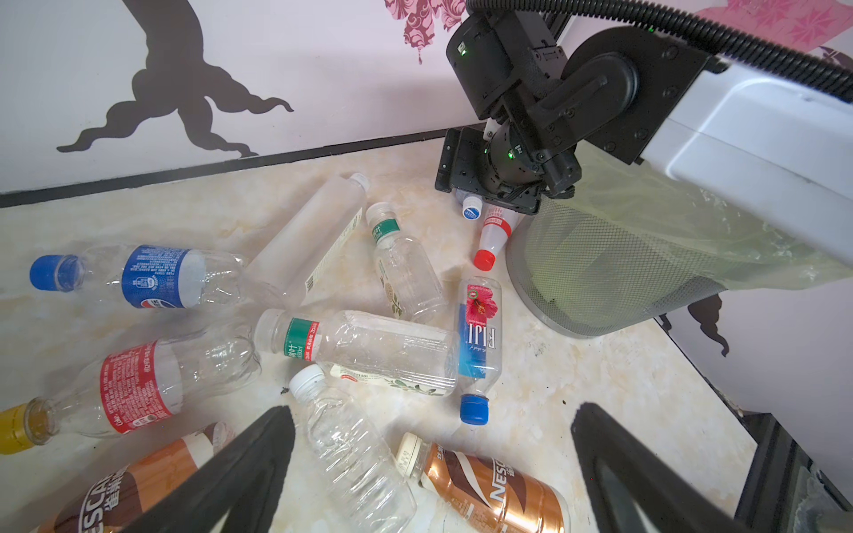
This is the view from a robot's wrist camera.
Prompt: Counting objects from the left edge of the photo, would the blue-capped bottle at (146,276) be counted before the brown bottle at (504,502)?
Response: yes

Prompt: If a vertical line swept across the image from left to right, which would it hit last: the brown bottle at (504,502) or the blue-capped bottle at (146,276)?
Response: the brown bottle

